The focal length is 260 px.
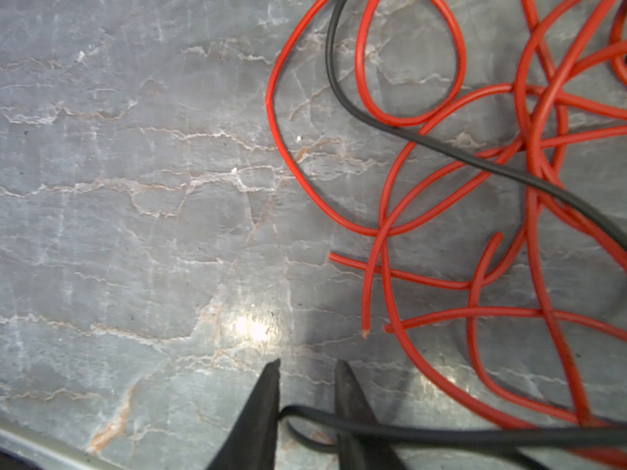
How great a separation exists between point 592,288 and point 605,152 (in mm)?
49

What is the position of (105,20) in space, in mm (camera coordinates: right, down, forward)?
(-114, -110, 137)

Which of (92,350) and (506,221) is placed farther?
(92,350)

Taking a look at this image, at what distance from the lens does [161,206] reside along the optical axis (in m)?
0.131

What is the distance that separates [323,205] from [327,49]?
0.067 m

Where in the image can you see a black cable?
(459, 154)

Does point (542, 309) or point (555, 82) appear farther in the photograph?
point (542, 309)

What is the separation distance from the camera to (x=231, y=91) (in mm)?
125

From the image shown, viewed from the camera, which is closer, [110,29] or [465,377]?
[465,377]

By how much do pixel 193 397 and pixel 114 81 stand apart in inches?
6.24

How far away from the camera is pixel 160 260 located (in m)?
0.131

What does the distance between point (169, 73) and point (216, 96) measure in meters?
0.030

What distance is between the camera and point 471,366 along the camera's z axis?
10.9 centimetres

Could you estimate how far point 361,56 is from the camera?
100 mm

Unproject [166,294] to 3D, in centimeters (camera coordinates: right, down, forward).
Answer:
(-7.3, 2.7, 13.0)

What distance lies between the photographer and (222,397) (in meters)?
0.125

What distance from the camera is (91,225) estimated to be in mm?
137

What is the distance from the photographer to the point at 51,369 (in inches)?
5.54
